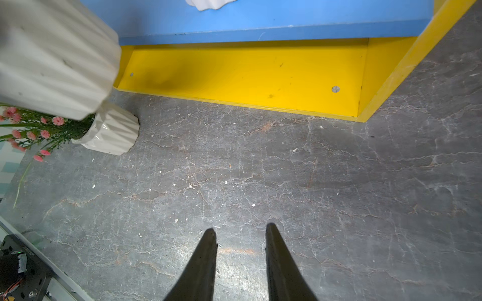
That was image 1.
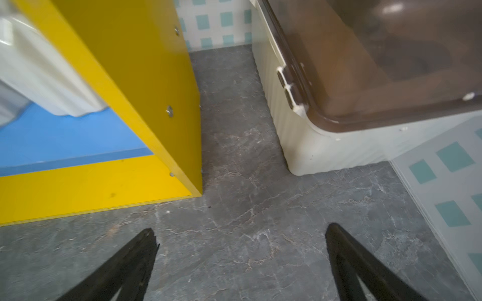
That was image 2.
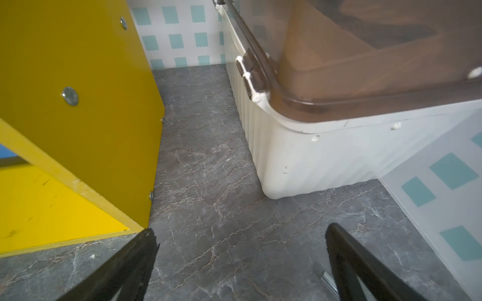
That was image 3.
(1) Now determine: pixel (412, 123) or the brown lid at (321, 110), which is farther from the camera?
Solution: Looking at pixel (412, 123) and the brown lid at (321, 110), the one further back is pixel (412, 123).
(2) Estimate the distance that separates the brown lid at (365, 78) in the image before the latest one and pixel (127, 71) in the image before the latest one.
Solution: A straight line from the brown lid at (365, 78) in the image before the latest one to pixel (127, 71) in the image before the latest one would be 14.9 cm long.
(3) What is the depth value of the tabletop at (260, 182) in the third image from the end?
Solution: Measured from the camera, the tabletop at (260, 182) in the third image from the end is 24.8 cm away.
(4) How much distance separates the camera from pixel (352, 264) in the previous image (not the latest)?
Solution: The distance from the camera to pixel (352, 264) in the previous image (not the latest) is 7.0 cm.
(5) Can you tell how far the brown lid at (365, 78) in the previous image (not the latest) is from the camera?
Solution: The distance between the lens and the brown lid at (365, 78) in the previous image (not the latest) is 11.2 cm.
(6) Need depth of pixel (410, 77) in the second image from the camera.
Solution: The z-distance from the camera to pixel (410, 77) in the second image is 11.5 cm.
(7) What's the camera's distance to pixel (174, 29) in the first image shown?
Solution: Measured from the camera, pixel (174, 29) in the first image shown is 17.7 cm away.
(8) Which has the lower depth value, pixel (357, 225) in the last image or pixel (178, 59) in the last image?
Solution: Between pixel (357, 225) in the last image and pixel (178, 59) in the last image, the one closer to the camera is pixel (357, 225) in the last image.
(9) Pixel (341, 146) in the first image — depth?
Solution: The z-distance from the camera to pixel (341, 146) in the first image is 22.6 cm.
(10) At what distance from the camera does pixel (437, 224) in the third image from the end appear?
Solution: The depth of pixel (437, 224) in the third image from the end is 17.8 cm.
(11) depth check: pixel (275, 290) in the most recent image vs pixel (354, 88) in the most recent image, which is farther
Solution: Of pixel (275, 290) in the most recent image and pixel (354, 88) in the most recent image, the one with the larger depth is pixel (275, 290) in the most recent image.
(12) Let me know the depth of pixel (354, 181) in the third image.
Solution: The distance from the camera to pixel (354, 181) in the third image is 20.6 cm.
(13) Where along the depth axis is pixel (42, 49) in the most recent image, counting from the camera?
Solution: Along the camera's viewing axis, pixel (42, 49) in the most recent image is 8.7 cm out.
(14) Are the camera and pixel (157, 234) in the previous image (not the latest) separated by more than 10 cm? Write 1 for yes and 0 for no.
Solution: 1
